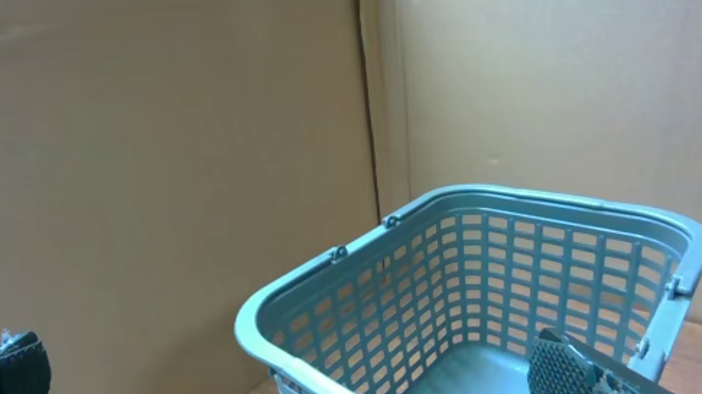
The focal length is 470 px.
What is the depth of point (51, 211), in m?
0.51
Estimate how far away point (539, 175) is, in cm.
83.4
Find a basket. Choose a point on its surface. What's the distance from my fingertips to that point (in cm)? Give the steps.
Where the fingertips would meet: at (287, 356), depth ≈ 9.5 cm
Basket: at (462, 204), depth ≈ 66.2 cm
Ahead = object depth − fingertip depth = 66.2 − 9.5 = 56.7 cm
Right of the fingertips ≈ 24.2 cm
Down from the fingertips ≈ -1.4 cm
Distance = √(ahead² + right² + down²) = √(56.7² + 24.2² + (-1.4)²) = 61.7 cm
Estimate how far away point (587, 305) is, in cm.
61.3
